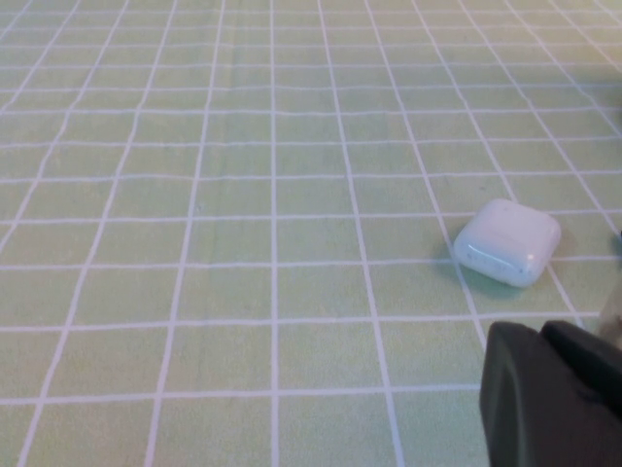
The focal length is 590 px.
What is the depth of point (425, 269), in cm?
30.7
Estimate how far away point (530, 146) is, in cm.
39.5
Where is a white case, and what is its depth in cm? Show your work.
Position in the image: (506, 241)
Edges: (468, 223), (549, 259)
Apparent size = sqrt((549 - 468)**2 + (259 - 223)**2) = 89 px
Real size ~ 4.3 cm
Depth = focal length * real size / apparent size = 590 * 4.3 / 89 = 28.5 cm
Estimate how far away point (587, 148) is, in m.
0.394
